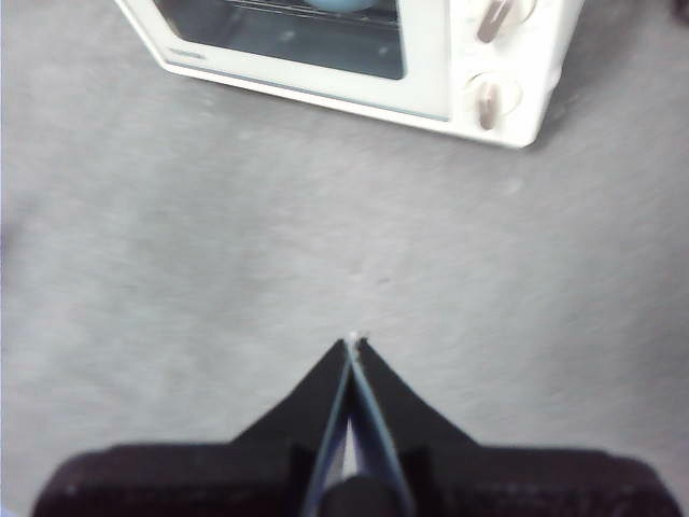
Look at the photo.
### Tell me how far into the scene the spot at pixel (236,140) sits, measured from the camera. Use centimeters. Format: JSON
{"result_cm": 47.5}

### Tell me how far into the scene the spot at pixel (118,386) sits, measured from the camera. Use centimeters. Format: JSON
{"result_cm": 38.5}

### Tell me how far into the scene the spot at pixel (341,475) sits, measured from the camera. Use centimeters. Format: JSON
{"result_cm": 11.8}

### Tell me how far into the scene the spot at pixel (649,336) sits, measured from the camera. Use centimeters. Format: JSON
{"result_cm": 33.1}

### Tell me how far into the scene the spot at pixel (509,101) sits, measured from the camera. Use centimeters. Format: JSON
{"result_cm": 33.8}

